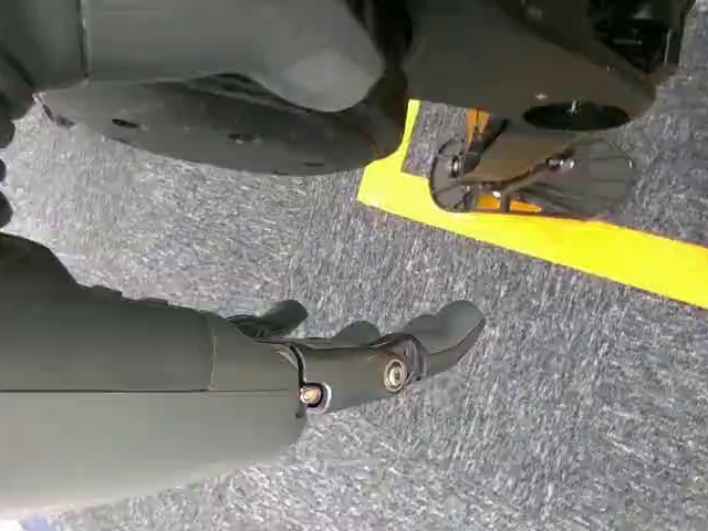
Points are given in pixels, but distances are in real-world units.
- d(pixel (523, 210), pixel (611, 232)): 10 cm.
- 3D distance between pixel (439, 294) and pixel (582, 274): 18 cm.
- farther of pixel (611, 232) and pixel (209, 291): Pixel (209, 291).
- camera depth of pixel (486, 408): 61 cm.
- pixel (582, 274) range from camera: 56 cm.
